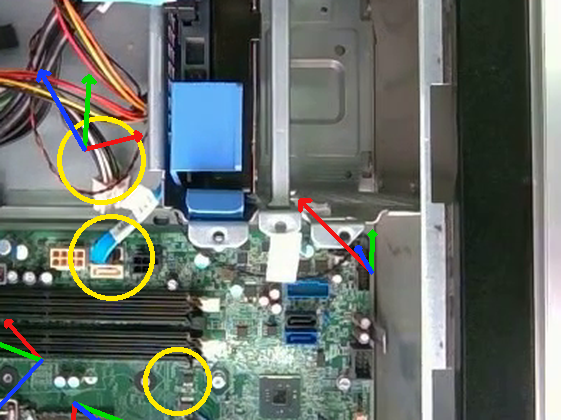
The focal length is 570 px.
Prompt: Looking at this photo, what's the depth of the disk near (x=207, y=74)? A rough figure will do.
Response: 6 inches

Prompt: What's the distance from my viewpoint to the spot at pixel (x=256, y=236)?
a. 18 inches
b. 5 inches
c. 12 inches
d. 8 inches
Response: c

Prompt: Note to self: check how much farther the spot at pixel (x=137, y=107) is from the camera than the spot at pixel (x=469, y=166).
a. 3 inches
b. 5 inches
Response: b

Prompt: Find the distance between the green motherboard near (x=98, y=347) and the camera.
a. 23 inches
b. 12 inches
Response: b

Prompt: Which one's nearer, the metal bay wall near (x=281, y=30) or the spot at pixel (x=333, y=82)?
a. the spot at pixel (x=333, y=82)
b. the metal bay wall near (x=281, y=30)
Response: b

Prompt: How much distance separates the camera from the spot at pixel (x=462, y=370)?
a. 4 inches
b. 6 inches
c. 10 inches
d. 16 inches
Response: b

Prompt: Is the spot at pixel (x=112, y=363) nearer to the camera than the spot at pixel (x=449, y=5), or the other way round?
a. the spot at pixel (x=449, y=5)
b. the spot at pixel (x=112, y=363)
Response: a

